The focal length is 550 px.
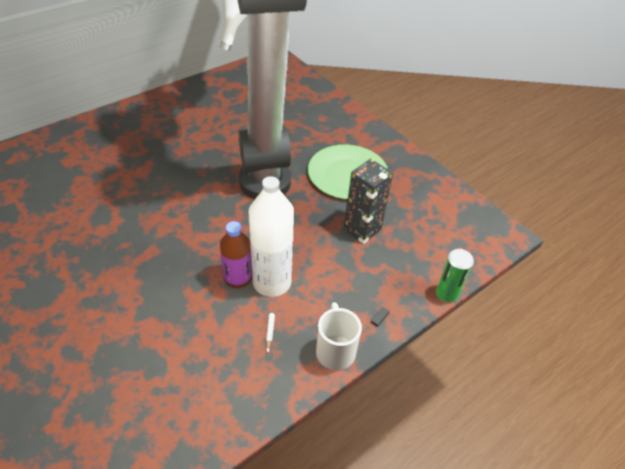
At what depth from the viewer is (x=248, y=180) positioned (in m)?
1.446

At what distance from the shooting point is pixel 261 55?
3.559ft

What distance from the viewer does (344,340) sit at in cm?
117.2

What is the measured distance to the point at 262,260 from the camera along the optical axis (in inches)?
45.40

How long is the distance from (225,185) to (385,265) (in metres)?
0.487

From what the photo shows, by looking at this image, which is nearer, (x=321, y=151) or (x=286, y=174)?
(x=286, y=174)

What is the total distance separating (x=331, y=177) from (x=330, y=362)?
58.3 cm

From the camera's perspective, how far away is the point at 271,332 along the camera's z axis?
3.850 ft

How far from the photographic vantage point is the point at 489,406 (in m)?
2.083

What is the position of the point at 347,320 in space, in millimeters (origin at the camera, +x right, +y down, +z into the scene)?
(71, 178, 1128)

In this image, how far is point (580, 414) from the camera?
2079mm

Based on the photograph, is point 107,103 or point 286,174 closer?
point 286,174

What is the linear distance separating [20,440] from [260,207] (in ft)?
2.003

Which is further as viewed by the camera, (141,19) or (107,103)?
(107,103)

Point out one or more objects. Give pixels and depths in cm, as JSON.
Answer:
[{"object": "mug", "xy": [340, 332], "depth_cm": 116.9}, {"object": "bottle", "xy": [270, 239], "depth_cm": 109.9}, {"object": "can", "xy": [454, 276], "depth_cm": 118.1}]

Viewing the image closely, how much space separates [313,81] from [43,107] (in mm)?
830

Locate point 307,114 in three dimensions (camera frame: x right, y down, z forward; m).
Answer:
(-0.017, -0.373, 1.709)

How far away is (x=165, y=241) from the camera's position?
52.64 inches
